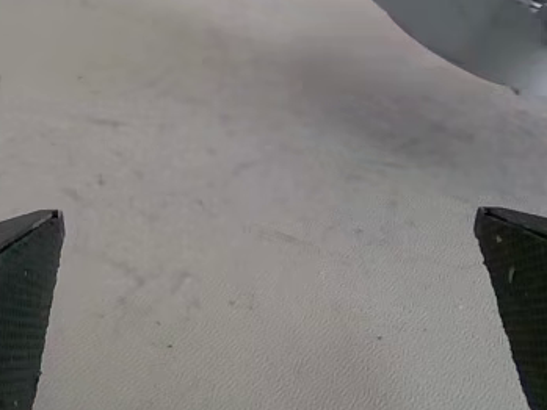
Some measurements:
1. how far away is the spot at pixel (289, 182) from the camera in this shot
7.9 in
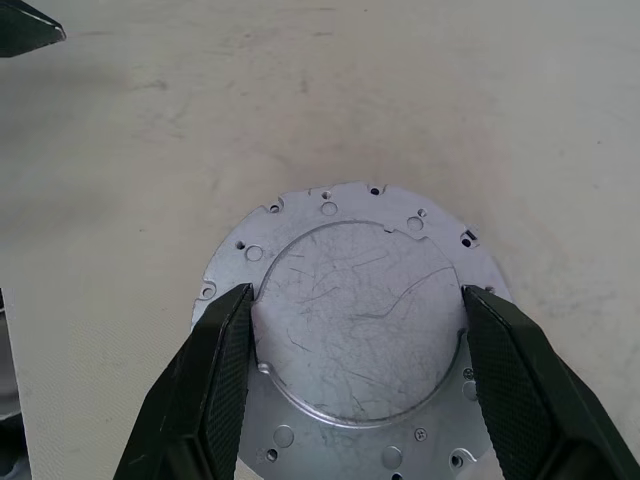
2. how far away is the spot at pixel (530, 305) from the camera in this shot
6.0 in
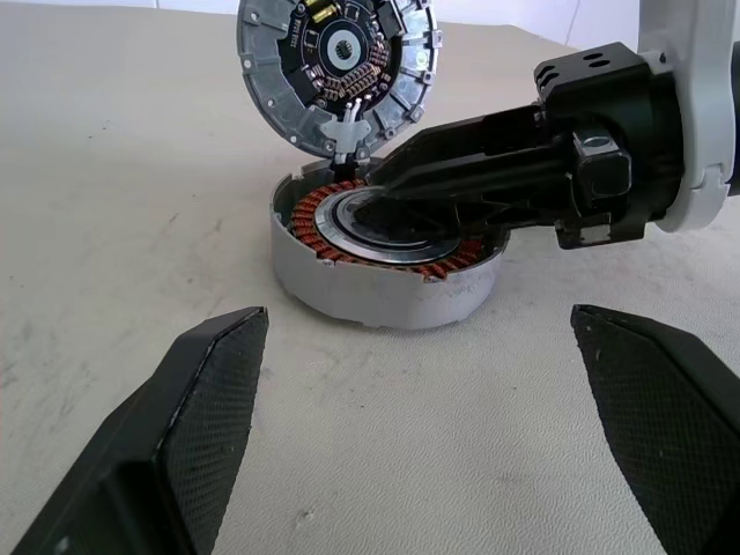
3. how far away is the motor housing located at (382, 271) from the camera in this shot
5.9 in
